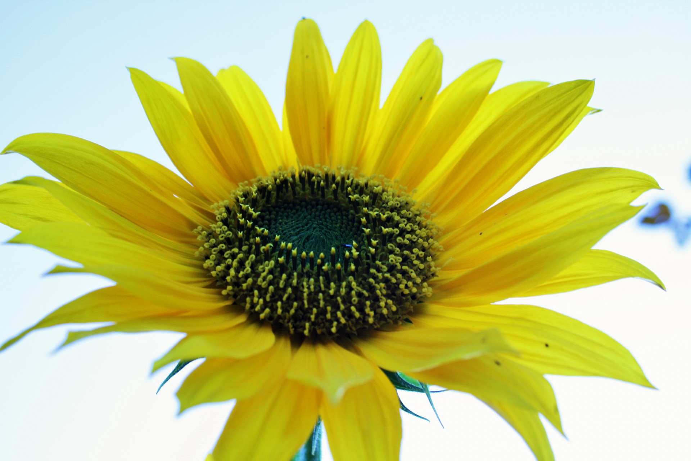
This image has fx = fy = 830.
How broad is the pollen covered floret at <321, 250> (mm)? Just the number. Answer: 74
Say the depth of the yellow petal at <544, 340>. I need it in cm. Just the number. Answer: 20.1
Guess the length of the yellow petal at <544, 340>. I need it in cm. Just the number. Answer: 5.8
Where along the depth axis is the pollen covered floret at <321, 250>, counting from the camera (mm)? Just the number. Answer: 262
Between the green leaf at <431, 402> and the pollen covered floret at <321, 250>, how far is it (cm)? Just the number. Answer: 7.4
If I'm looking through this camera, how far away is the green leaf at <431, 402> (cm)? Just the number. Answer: 20.4
